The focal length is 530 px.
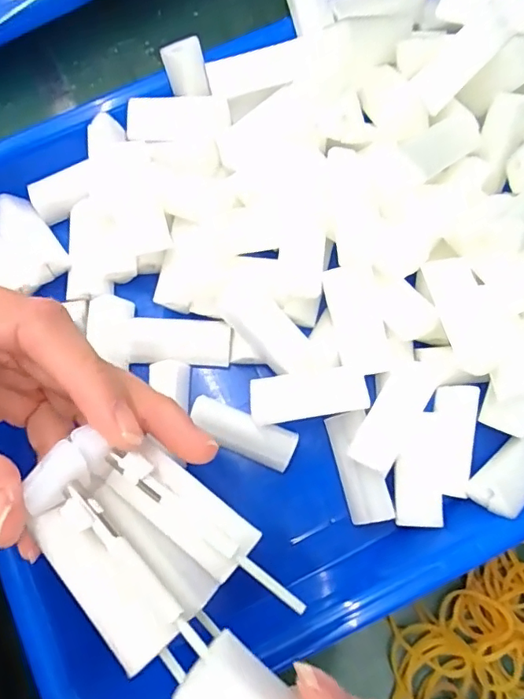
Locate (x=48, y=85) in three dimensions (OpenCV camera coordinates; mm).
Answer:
(-115, -143, 284)

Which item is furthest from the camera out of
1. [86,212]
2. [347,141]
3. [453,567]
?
[86,212]

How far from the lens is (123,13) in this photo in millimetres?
294

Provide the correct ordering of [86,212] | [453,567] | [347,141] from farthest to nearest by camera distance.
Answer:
1. [86,212]
2. [347,141]
3. [453,567]

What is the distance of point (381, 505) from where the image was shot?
21.2 centimetres

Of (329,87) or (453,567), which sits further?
(329,87)

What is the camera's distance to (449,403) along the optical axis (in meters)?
0.218

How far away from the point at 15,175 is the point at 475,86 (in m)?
0.210

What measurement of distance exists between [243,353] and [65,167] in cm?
12.5

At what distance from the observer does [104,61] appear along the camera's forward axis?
28.7cm

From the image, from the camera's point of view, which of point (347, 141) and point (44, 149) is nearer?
point (347, 141)

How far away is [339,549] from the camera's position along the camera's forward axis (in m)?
0.218

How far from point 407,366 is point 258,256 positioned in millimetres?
76

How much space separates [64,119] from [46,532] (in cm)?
18.7

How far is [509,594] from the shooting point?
0.685 ft

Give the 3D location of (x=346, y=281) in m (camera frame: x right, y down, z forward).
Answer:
(0.034, -0.028, 0.213)

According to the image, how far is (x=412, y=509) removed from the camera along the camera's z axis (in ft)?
0.686

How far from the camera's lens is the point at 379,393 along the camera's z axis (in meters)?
0.213

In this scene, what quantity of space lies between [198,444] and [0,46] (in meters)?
0.261

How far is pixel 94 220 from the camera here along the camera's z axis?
0.234 meters

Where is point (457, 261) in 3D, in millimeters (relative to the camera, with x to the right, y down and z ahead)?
(77, -35, 207)

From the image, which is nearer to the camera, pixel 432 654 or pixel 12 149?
pixel 432 654
